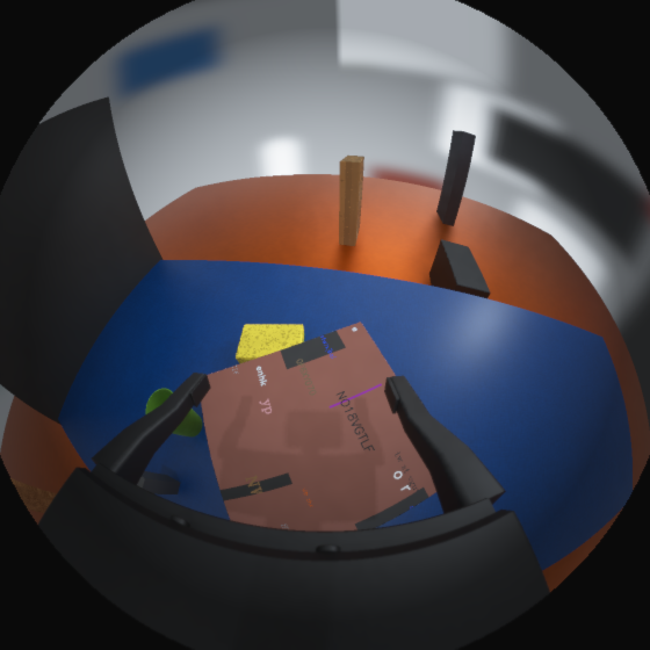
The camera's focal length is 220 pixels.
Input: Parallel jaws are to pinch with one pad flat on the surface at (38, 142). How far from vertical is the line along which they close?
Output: 90 deg
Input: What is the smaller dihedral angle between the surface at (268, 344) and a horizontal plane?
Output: 0 deg
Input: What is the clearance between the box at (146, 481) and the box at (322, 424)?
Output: 112 mm
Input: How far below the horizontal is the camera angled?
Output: 52 deg
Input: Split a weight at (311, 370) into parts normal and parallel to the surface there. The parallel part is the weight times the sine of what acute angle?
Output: 0 deg
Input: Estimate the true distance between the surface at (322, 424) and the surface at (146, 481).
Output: 224 mm
